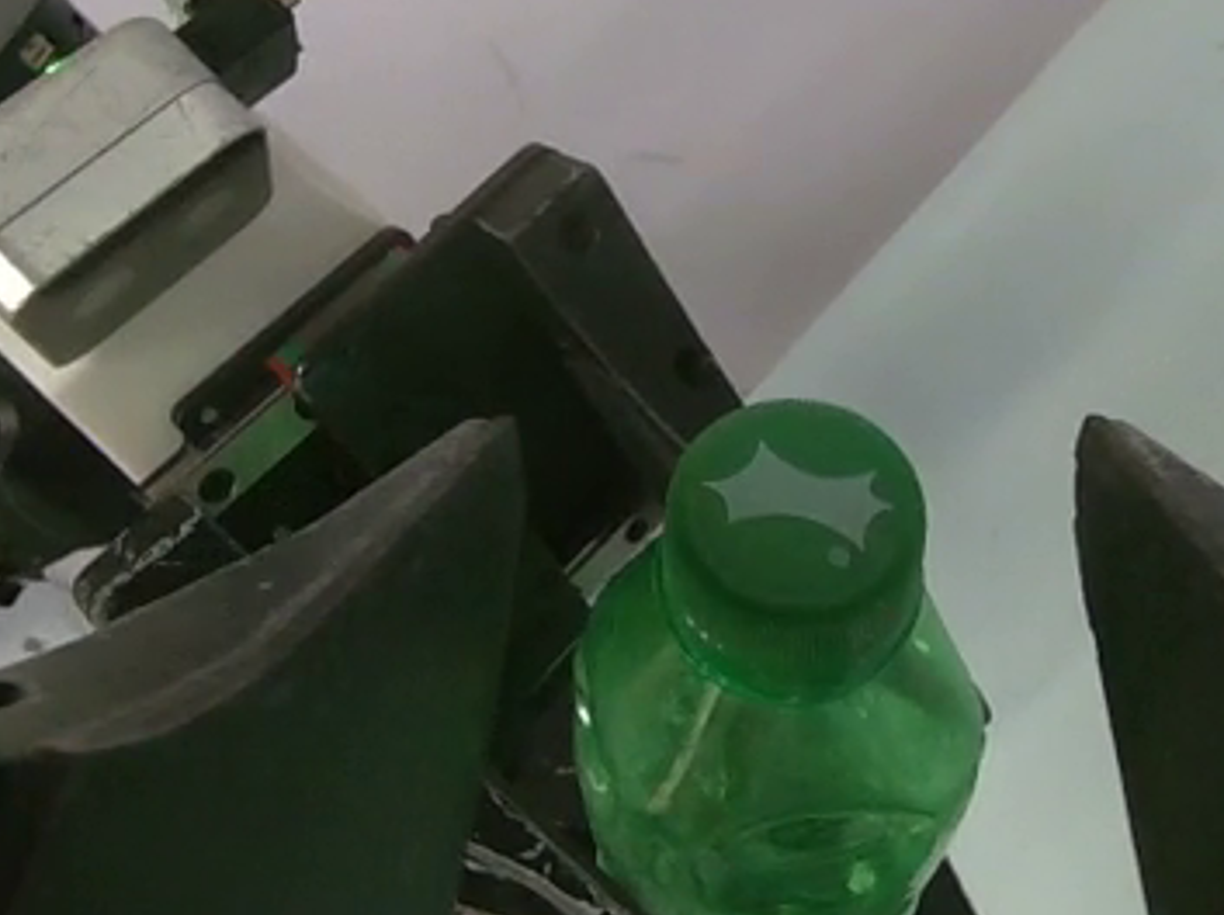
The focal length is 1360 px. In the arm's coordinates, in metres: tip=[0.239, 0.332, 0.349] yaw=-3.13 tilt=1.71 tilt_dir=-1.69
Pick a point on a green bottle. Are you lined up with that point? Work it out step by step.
Green bottle: pixel (778, 705)
Spot straight below the gripper: (831, 477)
Gap right in the picture ≈ -0.027 m
Gap up in the picture ≈ -0.008 m
Picture right, in the arm's axes = (cos(yaw), sin(yaw)) = (cos(-3.13), sin(-3.13)) = (-1.000, -0.012)
Picture up, in the arm's axes = (-sin(yaw), cos(yaw)) = (0.012, -1.000)
Move = gap right × picture right + gap up × picture up = -0.027 × (-1.000, -0.012) + (-0.008) × (0.012, -1.000) = (0.027, 0.008) m
Target = tip + move = (0.239, 0.332) + (0.027, 0.008) = (0.266, 0.340) m
Length of the move = √(0.027² + 0.008²) = 0.028 m
Lined up (within 0.02 m)? 0.028 ≥ 0.02, so no
